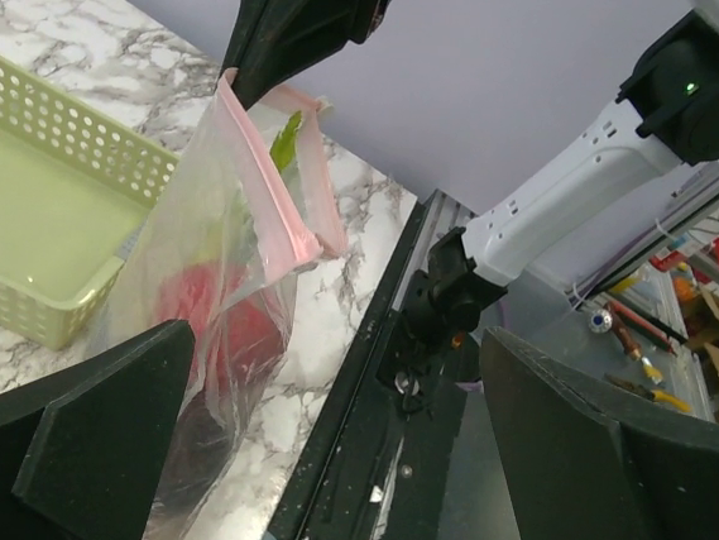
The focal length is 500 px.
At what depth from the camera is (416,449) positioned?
514 millimetres

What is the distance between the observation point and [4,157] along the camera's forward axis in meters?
0.490

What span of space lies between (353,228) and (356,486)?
1.135 ft

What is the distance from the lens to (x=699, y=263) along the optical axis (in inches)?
48.09

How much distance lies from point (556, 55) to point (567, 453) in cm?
69.9

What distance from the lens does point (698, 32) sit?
369mm

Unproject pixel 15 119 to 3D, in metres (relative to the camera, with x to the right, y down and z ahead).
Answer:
(-0.353, -0.154, 0.499)

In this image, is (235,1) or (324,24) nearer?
(324,24)

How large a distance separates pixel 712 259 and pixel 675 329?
429 millimetres

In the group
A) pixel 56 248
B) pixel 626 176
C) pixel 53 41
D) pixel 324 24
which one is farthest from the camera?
pixel 53 41

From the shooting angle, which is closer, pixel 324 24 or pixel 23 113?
pixel 324 24

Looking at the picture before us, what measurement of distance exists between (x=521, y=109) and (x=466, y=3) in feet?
0.541

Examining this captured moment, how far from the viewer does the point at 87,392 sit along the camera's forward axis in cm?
9.0

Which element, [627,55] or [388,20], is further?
[388,20]

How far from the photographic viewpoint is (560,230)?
18.09 inches

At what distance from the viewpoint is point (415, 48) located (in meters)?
0.714

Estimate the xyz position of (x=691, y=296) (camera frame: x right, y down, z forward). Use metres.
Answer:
(1.521, 0.122, 2.263)

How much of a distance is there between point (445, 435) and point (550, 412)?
0.477 meters

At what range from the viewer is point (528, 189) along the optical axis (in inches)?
18.15

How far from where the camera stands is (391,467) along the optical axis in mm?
490

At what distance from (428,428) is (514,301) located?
0.980 feet

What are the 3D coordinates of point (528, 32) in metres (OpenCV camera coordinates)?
(0.224, -0.315, 0.658)

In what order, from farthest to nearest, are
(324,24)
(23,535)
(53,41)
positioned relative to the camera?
(53,41) → (324,24) → (23,535)
